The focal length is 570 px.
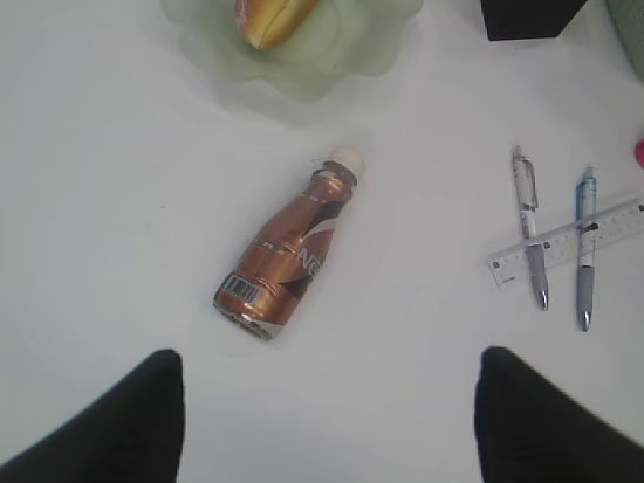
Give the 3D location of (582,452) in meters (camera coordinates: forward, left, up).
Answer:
(0.080, -0.036, -0.029)

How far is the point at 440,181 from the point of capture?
0.51m

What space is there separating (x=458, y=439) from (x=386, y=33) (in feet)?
1.12

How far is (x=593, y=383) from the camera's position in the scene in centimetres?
48.0

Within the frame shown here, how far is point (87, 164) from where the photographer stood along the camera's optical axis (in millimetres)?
482

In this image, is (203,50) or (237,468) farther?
(203,50)

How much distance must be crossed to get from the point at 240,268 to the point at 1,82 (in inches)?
10.68

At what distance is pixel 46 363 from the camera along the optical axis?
17.34 inches

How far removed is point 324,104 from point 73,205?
0.23 metres

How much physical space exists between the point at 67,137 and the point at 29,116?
36mm

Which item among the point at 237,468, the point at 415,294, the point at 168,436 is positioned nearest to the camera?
the point at 168,436

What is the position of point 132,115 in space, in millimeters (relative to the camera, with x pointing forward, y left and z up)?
(498, 163, 109)

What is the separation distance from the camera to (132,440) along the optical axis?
3.61 inches

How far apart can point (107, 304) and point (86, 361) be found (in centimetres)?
4.6

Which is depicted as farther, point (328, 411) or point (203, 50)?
point (203, 50)

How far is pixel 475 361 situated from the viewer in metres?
0.47

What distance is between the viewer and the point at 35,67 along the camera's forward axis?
1.638ft

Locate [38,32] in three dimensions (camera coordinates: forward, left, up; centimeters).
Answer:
(50.8, 24.9, 18.4)

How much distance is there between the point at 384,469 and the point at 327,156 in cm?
26.2

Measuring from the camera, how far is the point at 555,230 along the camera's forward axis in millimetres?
504

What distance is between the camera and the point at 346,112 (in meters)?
0.52

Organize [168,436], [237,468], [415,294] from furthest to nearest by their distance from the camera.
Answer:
[415,294], [237,468], [168,436]

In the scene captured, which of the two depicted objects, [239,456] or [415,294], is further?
[415,294]
